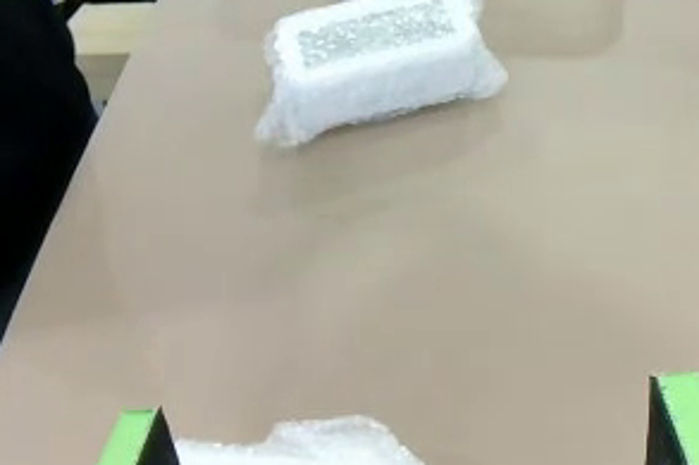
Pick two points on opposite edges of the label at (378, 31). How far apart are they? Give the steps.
Real size ≈ 10.8 cm
Opposite edges: (299, 50), (448, 16)
Apparent size = sqrt((448 - 299)^2 + (50 - 16)^2) = 153 px
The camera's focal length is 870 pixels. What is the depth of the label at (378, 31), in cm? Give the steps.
Depth = focal length * real size / apparent size = 870 * 10.8 / 153 = 61.4 cm
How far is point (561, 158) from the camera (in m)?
0.590
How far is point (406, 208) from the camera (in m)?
0.574
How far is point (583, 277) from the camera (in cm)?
53.0
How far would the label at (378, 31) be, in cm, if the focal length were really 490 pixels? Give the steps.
Depth = focal length * real size / apparent size = 490 * 10.8 / 153 = 34.6 cm
